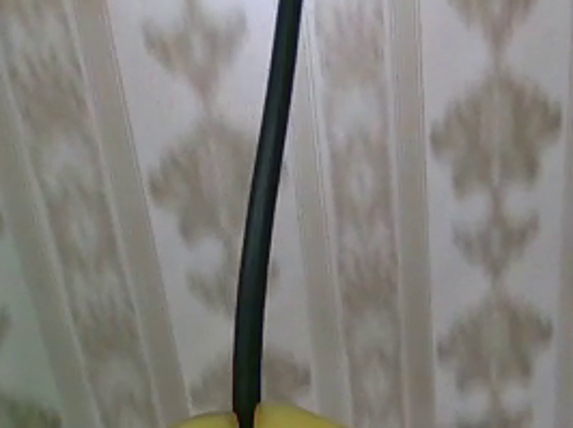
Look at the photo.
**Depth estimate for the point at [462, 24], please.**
15.5 inches.

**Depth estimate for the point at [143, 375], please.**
18.3 inches.

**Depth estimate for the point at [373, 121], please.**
16.2 inches.

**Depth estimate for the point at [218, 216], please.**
16.7 inches.

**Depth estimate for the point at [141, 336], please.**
17.8 inches.

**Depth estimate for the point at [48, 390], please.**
18.1 inches.

